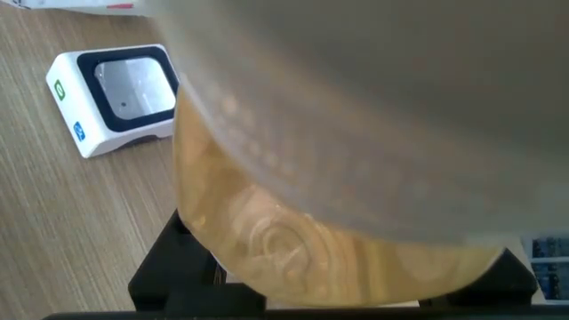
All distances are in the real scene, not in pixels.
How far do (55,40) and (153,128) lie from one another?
0.511 feet

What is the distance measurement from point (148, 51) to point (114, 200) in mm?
169

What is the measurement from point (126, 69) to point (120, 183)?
4.93 inches

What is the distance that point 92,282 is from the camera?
0.282 metres

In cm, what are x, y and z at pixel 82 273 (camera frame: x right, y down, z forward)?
(-19.5, 11.1, 27.9)

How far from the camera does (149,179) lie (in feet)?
1.147

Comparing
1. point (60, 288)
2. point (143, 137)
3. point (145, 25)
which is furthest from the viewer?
point (145, 25)

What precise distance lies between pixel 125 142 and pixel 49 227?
0.344 ft

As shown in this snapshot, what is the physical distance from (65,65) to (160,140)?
128mm

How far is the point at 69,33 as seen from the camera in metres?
0.335

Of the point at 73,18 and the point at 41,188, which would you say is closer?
the point at 41,188

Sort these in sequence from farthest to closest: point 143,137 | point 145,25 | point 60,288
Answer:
point 145,25
point 143,137
point 60,288

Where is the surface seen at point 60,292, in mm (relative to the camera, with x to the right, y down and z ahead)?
(-205, 122, 264)

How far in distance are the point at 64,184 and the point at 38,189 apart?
20 mm

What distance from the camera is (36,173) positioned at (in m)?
0.277

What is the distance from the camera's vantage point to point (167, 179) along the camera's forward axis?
1.185 ft

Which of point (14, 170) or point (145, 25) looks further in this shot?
point (145, 25)

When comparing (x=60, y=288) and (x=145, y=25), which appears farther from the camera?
(x=145, y=25)

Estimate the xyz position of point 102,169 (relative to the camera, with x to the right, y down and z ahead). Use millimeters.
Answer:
(-199, 11, 318)

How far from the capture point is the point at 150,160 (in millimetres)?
357

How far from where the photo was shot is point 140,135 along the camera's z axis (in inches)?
12.18

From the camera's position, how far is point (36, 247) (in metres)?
0.262

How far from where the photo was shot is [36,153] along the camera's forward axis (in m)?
0.281
